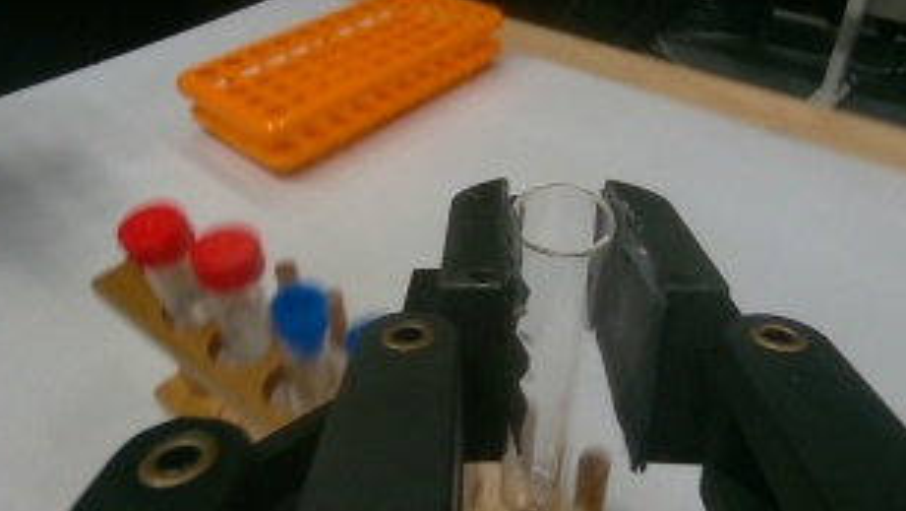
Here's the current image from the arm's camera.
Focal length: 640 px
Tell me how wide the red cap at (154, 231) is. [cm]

Something like 2.1 cm.

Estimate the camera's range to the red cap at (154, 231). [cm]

Close to 19.6 cm.

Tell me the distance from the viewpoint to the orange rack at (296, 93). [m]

It's roughly 0.444 m from the lens.

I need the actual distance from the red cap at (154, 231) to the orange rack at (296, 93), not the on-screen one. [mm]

roughly 264 mm

